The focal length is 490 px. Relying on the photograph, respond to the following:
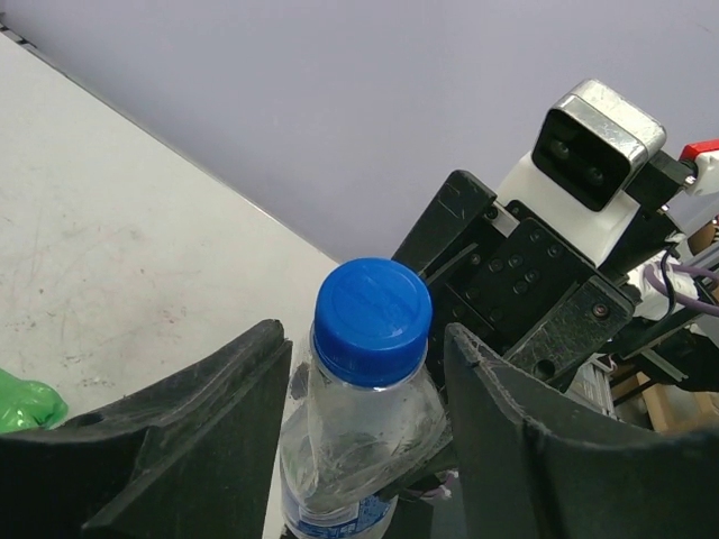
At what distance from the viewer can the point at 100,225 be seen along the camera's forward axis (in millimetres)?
597

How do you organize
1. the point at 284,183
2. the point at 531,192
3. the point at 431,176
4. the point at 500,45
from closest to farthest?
the point at 531,192 → the point at 500,45 → the point at 431,176 → the point at 284,183

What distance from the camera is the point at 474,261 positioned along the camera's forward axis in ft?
0.75

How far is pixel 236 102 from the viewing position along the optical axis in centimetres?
73.6

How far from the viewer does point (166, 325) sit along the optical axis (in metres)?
0.56

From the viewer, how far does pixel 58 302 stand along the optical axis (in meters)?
0.51

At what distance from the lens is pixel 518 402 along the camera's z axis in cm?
8.3

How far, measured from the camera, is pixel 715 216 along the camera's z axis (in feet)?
2.33

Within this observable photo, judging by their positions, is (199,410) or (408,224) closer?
(199,410)

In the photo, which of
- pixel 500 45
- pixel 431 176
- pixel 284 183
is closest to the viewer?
pixel 500 45

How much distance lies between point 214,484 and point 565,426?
62 millimetres

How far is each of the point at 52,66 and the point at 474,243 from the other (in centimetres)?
76.7

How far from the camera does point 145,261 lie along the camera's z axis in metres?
0.60

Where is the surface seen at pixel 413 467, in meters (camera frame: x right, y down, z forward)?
(0.020, 0.073, 0.178)

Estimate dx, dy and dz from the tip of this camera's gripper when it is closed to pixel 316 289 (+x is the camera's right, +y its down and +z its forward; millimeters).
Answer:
(-65, 11, 580)

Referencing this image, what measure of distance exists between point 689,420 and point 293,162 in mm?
2310

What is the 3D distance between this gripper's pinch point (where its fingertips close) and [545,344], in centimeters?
8.8

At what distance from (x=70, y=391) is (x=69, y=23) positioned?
0.57 metres

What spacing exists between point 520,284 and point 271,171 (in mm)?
628

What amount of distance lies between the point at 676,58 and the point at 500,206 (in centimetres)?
55.6

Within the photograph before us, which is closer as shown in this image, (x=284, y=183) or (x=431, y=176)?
(x=431, y=176)

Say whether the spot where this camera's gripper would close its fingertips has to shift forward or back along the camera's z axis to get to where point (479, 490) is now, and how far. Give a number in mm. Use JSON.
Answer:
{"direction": "back", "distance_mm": 53}

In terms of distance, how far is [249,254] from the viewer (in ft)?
2.30

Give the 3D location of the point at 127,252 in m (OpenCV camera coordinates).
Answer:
(-0.278, -0.021, 0.593)

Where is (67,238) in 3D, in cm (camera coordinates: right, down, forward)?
(-33.1, -3.5, 56.3)

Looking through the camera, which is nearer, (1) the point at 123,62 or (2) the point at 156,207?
(2) the point at 156,207

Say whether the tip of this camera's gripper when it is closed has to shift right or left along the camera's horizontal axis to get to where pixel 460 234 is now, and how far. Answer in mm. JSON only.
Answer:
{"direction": "right", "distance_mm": 44}
